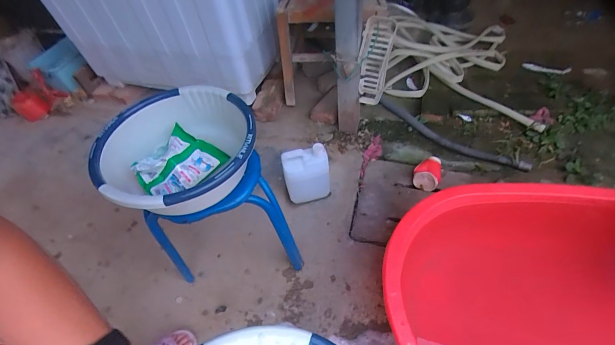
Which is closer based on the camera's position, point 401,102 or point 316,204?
point 316,204

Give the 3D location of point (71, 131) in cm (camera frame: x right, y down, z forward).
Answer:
(-121.7, -21.3, 167.1)

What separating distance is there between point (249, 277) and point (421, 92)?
1.067m

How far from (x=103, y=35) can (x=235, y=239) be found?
113.9cm

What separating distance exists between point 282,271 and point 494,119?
105.9cm

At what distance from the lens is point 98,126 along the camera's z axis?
1.640 m

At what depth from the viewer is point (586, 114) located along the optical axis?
1284 mm

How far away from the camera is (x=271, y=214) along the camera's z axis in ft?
2.733

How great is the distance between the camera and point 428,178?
47.33 inches

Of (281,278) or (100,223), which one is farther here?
(100,223)

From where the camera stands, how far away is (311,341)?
1.403ft

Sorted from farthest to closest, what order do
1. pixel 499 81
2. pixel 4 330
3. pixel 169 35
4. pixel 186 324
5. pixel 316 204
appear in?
1. pixel 499 81
2. pixel 169 35
3. pixel 316 204
4. pixel 186 324
5. pixel 4 330

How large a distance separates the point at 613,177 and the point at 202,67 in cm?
166.5

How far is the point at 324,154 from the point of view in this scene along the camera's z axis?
1.062 m

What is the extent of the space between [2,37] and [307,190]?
2184 millimetres

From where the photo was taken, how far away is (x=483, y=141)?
4.256 feet

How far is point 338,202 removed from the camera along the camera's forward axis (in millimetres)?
1214

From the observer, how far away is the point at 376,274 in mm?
1024

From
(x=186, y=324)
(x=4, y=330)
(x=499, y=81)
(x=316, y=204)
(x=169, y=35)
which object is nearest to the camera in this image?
(x=4, y=330)

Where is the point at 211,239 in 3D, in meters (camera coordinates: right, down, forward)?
(-0.349, 0.242, 1.175)

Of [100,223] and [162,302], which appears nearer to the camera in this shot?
[162,302]

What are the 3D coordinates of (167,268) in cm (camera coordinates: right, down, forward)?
(-48.0, 33.1, 111.1)

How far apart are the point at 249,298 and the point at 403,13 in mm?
1526
